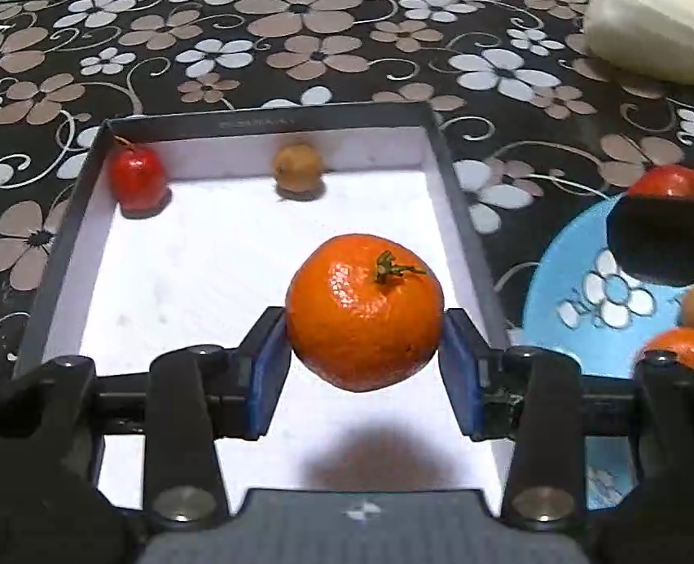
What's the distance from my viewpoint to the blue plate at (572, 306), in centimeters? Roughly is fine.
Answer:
25 centimeters
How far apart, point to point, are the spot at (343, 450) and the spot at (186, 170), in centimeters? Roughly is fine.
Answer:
18 centimeters
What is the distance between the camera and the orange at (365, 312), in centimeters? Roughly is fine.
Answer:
14 centimeters
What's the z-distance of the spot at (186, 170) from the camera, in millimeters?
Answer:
318 millimeters
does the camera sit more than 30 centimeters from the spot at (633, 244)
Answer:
nope
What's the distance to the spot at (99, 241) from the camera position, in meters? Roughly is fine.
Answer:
0.28 meters
